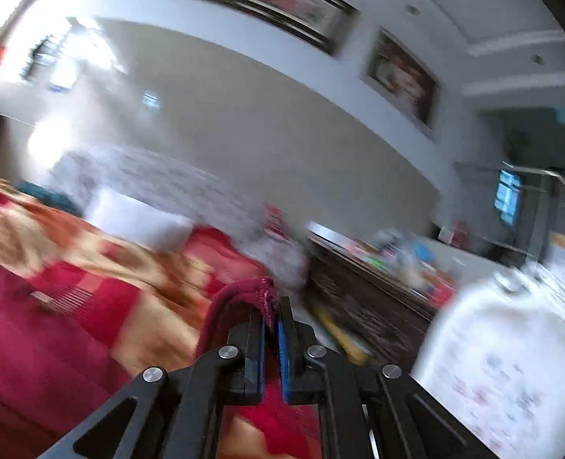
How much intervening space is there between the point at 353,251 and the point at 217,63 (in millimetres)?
1336

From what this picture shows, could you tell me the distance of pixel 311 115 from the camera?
4.508 ft

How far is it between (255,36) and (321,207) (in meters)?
1.21

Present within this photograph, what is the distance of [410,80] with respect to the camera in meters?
1.54

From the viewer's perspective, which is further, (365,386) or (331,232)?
(331,232)

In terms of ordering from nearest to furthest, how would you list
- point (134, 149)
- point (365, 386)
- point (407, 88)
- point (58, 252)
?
point (365, 386), point (58, 252), point (134, 149), point (407, 88)

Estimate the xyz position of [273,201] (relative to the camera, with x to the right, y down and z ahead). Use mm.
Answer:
(-52, -162, 1385)

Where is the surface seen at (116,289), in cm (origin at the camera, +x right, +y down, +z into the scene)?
(-34.3, 12.3, 41.0)

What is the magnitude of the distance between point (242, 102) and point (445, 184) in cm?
180.7

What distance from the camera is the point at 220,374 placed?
0.211ft

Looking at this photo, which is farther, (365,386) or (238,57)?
(238,57)

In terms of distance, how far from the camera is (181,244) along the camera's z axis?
0.88 m

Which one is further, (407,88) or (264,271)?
(407,88)

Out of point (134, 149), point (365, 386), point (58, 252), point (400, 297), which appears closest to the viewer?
point (365, 386)

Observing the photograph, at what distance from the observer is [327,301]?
3.667ft

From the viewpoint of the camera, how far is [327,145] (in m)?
1.43

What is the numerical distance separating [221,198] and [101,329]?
773 mm

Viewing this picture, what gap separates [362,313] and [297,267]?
370mm

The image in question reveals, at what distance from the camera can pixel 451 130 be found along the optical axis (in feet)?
5.77

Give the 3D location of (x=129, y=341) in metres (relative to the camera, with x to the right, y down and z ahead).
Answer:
(-0.271, 0.199, 0.338)

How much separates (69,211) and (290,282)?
1013mm

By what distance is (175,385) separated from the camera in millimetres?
59

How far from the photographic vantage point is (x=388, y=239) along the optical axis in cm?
150.0
